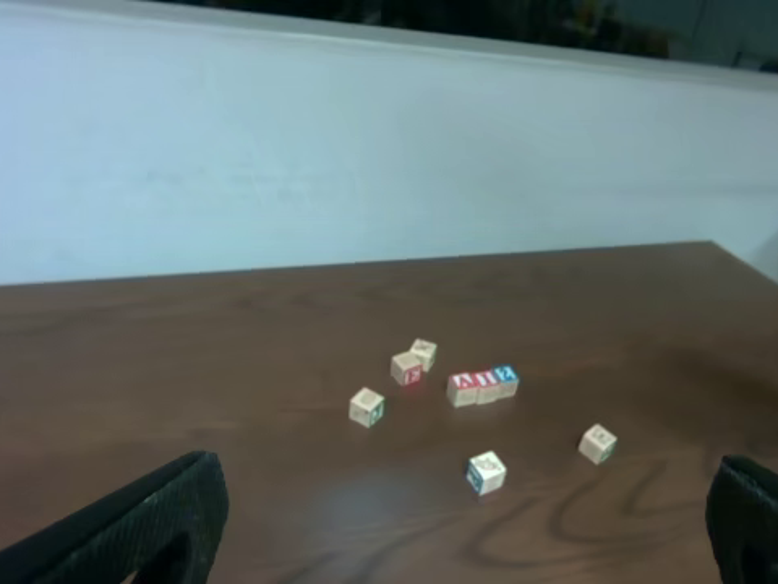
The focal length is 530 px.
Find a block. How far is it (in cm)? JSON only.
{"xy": [485, 469], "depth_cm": 56.9}
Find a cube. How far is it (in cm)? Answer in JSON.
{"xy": [367, 403], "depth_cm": 62.4}
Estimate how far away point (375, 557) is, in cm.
49.8
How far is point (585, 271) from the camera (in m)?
1.055
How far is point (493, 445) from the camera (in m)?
0.639
